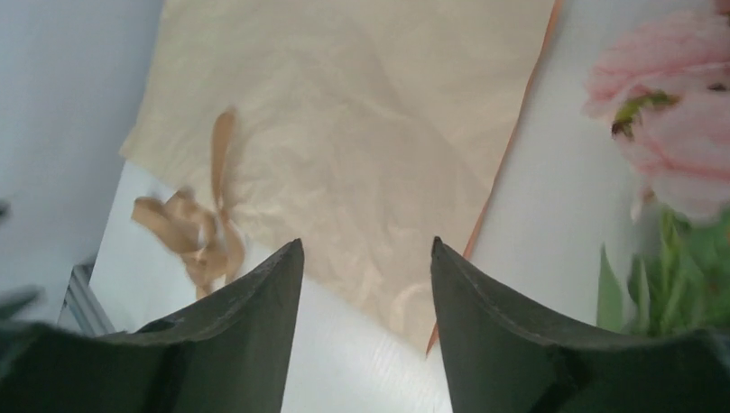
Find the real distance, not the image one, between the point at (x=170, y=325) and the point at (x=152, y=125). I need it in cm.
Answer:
56.7
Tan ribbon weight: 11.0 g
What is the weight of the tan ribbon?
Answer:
The tan ribbon weighs 11.0 g.
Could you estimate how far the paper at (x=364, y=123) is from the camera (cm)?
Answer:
33.6
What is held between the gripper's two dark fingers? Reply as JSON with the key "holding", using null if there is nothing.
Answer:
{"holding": null}
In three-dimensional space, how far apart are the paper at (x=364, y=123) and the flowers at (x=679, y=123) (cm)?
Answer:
22.5
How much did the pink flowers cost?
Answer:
The photo can't show what the pink flowers cost, so I can't tell.
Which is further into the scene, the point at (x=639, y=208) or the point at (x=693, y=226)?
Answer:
point at (x=639, y=208)
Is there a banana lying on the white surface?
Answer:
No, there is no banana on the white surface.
